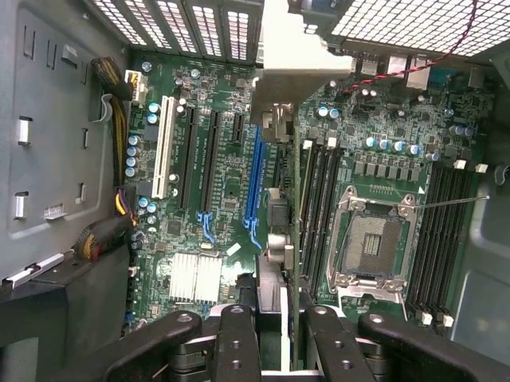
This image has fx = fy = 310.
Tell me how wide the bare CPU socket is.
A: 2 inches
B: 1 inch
A
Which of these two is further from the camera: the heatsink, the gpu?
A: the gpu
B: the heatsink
B
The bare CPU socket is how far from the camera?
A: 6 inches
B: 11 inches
B
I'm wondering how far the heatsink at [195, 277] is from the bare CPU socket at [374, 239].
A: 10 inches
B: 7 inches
B
